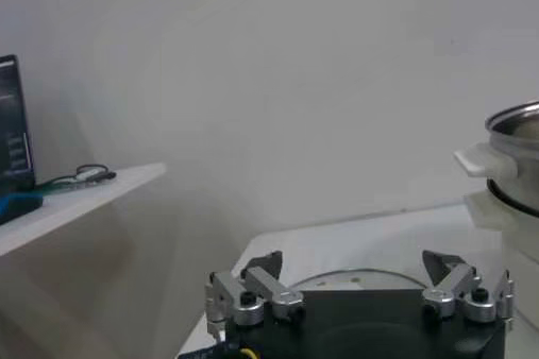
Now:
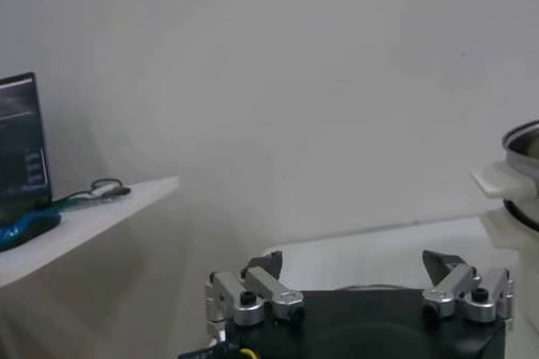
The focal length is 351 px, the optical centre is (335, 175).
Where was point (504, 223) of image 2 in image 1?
[487, 204]
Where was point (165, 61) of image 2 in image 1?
[152, 45]
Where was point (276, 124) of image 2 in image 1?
[265, 111]
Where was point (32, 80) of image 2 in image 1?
[14, 62]
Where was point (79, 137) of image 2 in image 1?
[64, 122]
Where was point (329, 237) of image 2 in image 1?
[317, 224]
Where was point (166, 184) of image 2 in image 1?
[152, 169]
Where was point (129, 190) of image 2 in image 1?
[114, 175]
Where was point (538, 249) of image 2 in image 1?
[519, 227]
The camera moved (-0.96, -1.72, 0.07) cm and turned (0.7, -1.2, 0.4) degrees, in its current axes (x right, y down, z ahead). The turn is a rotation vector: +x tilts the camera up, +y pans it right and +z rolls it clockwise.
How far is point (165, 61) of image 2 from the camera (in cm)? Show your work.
Match in image 1: (152, 45)
Lens distortion: small
With the camera's turn undone = (152, 45) rotated by (-0.7, 1.2, -0.4) degrees = (161, 52)
Disparity in y = 52 - 61 = -9 px, too small to triangulate
Estimated depth: about 69.9 cm
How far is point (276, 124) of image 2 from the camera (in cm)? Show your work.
Match in image 1: (265, 111)
Lens distortion: small
With the camera's turn undone = (265, 111) rotated by (-0.7, 1.2, -0.4) degrees = (272, 116)
Disparity in y = 116 - 124 = -8 px, too small to triangulate
Estimated depth: about 71.3 cm
